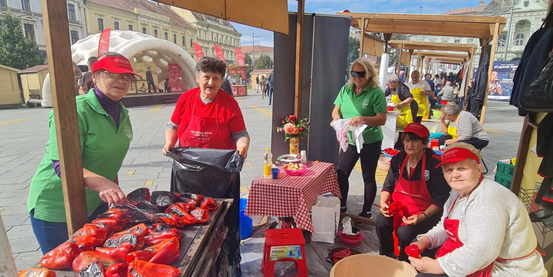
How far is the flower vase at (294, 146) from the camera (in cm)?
340.2
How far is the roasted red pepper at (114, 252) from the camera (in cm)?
120.5
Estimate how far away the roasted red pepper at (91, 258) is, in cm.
115.3
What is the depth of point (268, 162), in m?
2.81
